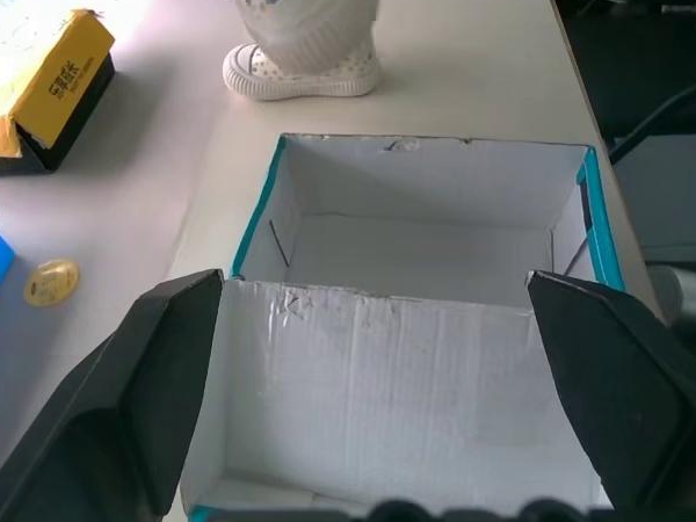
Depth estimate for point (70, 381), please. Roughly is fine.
about 61mm
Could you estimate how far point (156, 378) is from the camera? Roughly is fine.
about 65mm
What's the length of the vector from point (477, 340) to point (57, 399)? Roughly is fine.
about 176mm
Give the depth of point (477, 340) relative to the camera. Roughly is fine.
about 205mm
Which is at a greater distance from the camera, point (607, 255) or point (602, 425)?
point (607, 255)
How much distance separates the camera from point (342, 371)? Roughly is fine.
about 225mm
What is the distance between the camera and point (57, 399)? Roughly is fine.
about 59mm
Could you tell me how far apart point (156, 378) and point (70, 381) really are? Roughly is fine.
about 11mm
